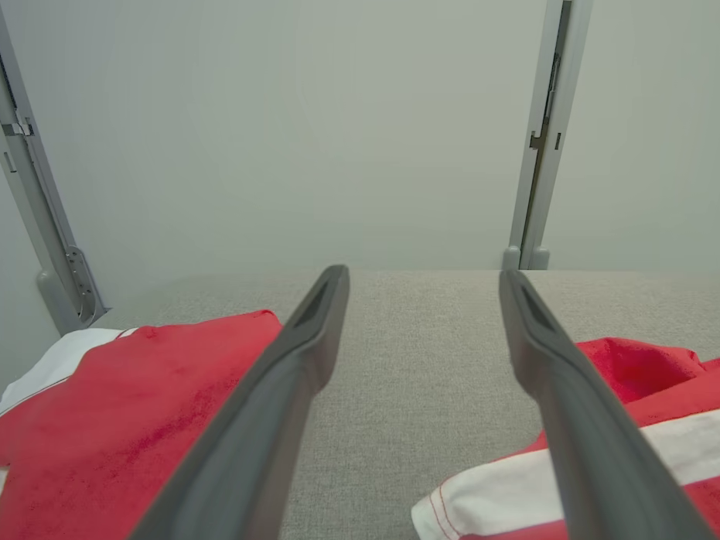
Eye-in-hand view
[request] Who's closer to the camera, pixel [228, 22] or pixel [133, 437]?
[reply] Pixel [133, 437] is nearer.
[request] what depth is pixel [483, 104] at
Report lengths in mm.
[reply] About 710 mm from the camera.
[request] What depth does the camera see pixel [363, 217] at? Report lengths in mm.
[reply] The camera is 830 mm from pixel [363, 217].
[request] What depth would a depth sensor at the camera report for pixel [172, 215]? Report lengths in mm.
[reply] Close to 852 mm.
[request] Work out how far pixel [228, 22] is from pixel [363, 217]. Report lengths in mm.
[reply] approx 429 mm
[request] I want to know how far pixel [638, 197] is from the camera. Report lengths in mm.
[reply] 761 mm from the camera.
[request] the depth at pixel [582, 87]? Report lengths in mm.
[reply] Around 676 mm.
